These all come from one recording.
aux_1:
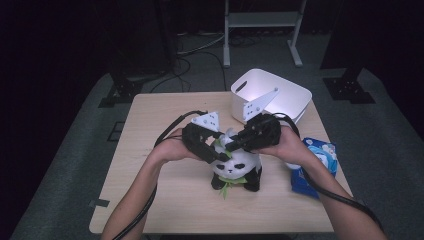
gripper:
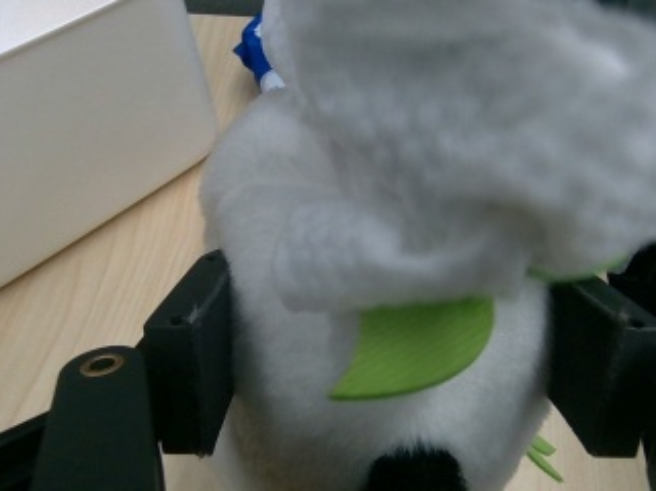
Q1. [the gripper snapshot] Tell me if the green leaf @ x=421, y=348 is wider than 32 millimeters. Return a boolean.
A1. False

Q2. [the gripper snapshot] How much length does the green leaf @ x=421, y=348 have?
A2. 23 millimeters

